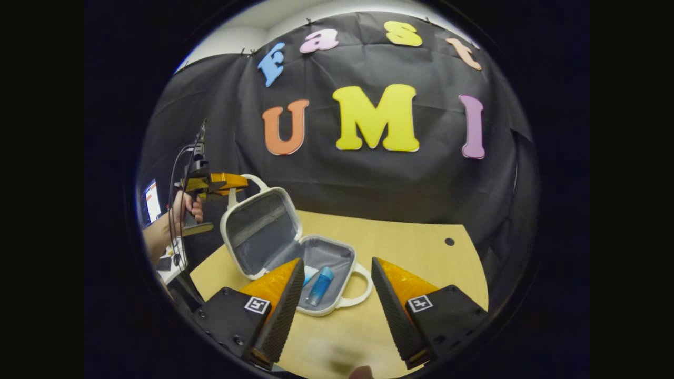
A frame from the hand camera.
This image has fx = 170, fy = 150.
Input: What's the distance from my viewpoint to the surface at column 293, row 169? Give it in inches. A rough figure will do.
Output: approximately 35 in
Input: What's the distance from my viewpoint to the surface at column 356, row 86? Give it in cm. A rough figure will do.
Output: approximately 60 cm
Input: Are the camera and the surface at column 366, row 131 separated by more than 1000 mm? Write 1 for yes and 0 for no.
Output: 0
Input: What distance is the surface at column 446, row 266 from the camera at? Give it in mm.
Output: approximately 500 mm
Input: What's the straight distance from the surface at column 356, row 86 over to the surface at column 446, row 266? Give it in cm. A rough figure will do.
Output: approximately 92 cm
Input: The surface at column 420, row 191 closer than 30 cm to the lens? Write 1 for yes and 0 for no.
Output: 0
